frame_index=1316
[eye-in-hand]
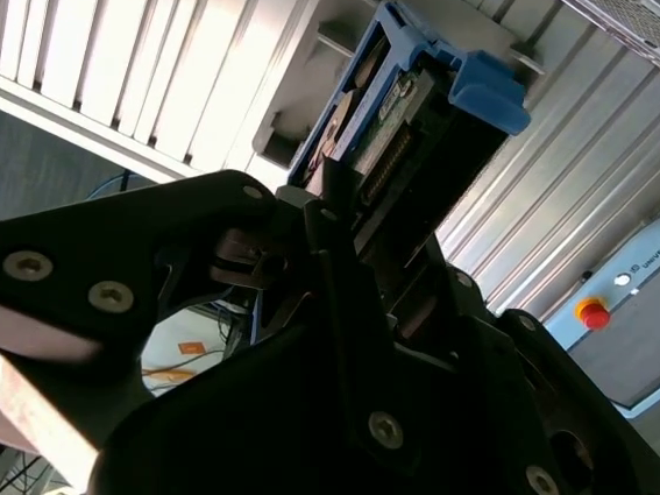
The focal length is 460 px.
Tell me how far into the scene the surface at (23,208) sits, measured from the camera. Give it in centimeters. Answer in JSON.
{"answer_cm": 149.0}

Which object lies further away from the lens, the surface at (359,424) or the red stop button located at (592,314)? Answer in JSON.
{"answer": "red stop button located at (592,314)"}

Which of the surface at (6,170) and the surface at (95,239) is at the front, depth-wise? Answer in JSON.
{"answer": "surface at (95,239)"}

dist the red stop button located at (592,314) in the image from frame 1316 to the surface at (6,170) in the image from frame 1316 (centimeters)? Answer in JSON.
{"answer_cm": 161.2}

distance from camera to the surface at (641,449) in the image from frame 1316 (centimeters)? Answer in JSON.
{"answer_cm": 9.0}

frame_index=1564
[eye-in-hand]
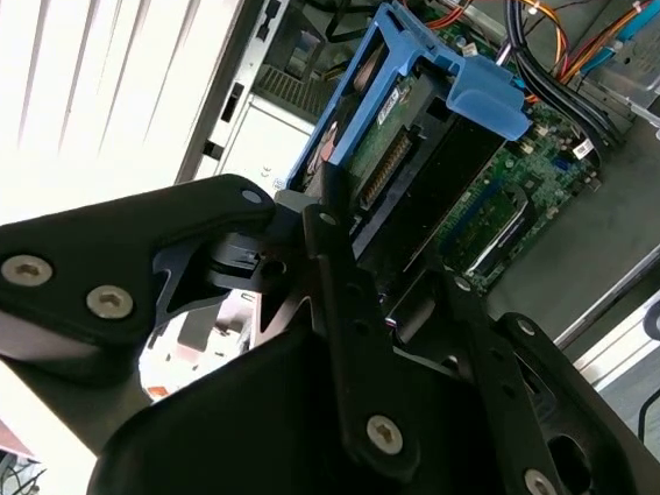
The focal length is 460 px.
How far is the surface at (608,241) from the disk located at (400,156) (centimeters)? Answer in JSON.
{"answer_cm": 37.0}

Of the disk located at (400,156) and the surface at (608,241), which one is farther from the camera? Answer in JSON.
{"answer": "surface at (608,241)"}

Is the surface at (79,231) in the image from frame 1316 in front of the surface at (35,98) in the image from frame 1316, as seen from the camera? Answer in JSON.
{"answer": true}

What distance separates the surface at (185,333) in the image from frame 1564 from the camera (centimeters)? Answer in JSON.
{"answer_cm": 44.8}

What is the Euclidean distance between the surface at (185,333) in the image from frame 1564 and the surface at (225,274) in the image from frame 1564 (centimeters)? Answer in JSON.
{"answer_cm": 36.7}

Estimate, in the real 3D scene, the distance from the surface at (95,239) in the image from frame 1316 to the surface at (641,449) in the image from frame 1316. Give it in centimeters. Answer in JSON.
{"answer_cm": 11.1}

